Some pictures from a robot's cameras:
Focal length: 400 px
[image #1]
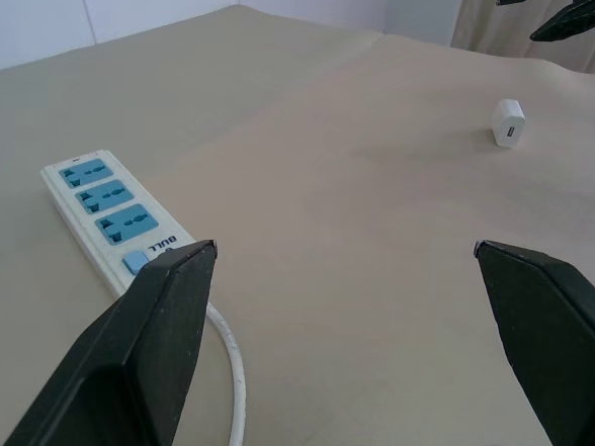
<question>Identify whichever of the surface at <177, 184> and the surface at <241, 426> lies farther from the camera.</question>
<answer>surface at <177, 184></answer>
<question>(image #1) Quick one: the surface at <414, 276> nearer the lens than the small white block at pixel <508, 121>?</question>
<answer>Yes.</answer>
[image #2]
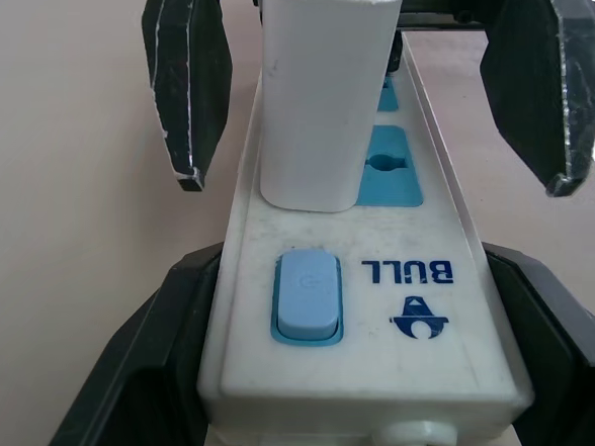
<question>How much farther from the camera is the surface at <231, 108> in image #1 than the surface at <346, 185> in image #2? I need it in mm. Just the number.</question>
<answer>406</answer>
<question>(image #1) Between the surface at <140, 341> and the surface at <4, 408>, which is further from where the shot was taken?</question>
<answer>surface at <4, 408></answer>
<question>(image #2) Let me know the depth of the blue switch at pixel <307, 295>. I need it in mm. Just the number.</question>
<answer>74</answer>
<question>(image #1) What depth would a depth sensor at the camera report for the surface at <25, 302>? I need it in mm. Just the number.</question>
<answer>269</answer>
